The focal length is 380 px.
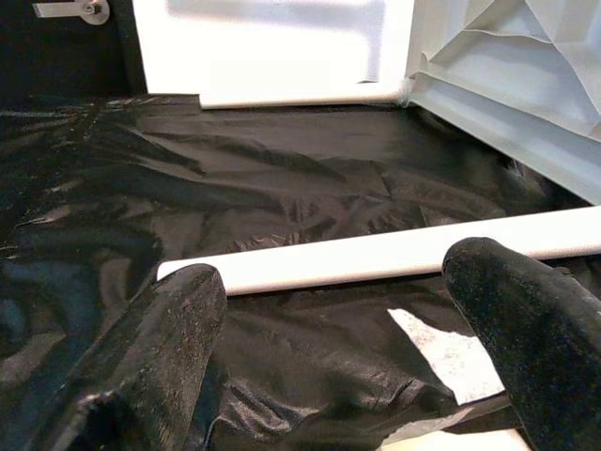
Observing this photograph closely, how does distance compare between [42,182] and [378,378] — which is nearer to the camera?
[378,378]

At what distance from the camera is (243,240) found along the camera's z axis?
30.1 centimetres

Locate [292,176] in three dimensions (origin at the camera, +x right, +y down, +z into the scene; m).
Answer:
(-0.013, -0.051, 0.402)

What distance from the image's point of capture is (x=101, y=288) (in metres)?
0.246

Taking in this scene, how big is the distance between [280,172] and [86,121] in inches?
11.69

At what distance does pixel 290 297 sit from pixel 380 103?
508 millimetres

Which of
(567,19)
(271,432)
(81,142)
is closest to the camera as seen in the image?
(271,432)

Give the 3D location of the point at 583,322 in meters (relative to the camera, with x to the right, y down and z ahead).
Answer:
(0.045, 0.016, 0.062)

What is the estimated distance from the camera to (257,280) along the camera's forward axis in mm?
246

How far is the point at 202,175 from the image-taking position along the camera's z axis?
394 millimetres

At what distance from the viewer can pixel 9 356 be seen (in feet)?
0.660

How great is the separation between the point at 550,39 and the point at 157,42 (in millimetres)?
615

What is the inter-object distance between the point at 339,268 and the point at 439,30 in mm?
448

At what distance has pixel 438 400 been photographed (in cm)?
21.1

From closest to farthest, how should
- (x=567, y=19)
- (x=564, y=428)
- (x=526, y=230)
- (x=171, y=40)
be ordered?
1. (x=564, y=428)
2. (x=526, y=230)
3. (x=567, y=19)
4. (x=171, y=40)

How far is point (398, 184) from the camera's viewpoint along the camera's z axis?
39.9 centimetres

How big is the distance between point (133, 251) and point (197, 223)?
0.057 meters

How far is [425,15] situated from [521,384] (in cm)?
61.5

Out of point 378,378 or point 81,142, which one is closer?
point 378,378

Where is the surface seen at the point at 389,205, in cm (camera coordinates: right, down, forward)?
(7.9, -1.8, 35.9)

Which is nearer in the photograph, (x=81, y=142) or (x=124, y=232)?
(x=124, y=232)

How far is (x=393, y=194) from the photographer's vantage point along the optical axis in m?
0.378

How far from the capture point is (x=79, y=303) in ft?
0.767
